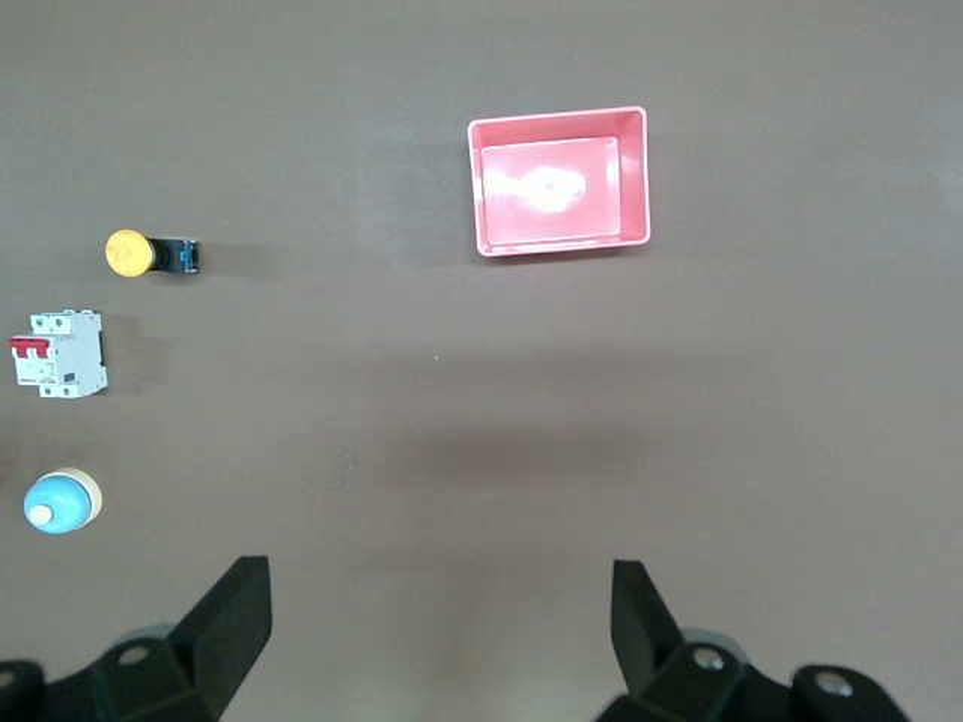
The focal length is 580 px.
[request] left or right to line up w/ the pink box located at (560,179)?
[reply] right
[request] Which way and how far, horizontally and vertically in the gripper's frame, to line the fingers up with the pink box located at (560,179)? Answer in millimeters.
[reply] right by 84, then up by 184
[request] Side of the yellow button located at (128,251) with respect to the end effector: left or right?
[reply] left
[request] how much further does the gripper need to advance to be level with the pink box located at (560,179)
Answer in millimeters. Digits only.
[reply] 395
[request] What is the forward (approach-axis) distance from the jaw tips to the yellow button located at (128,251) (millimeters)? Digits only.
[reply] 332
